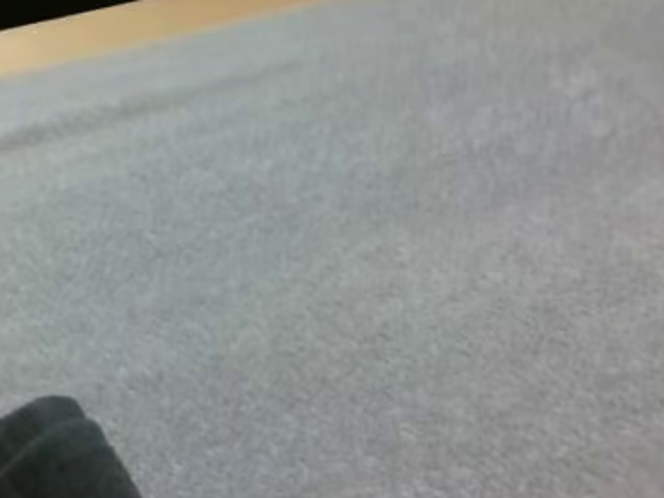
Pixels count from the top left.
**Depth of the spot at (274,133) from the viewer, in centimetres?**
The depth is 48.7 centimetres.

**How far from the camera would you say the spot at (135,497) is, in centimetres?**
I'd estimate 33.8 centimetres.

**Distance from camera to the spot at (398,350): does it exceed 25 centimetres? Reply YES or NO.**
YES

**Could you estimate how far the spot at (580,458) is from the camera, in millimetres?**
Looks like 352 millimetres.

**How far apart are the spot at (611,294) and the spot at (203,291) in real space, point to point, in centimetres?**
They're about 14.8 centimetres apart.

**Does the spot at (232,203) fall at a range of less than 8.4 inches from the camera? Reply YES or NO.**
NO

